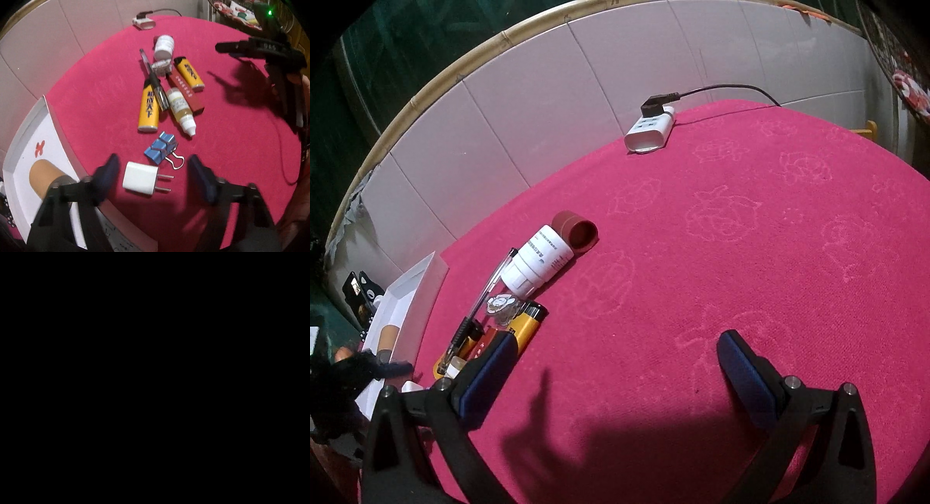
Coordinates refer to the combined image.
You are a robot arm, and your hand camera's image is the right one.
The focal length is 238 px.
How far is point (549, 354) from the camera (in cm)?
15.0
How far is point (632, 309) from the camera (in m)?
0.148
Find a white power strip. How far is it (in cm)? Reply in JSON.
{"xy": [650, 130], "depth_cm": 27.4}
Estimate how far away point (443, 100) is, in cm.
24.7
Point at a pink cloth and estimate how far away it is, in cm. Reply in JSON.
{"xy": [736, 240], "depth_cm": 14.5}
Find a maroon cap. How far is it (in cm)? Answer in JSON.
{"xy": [578, 232], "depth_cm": 19.6}
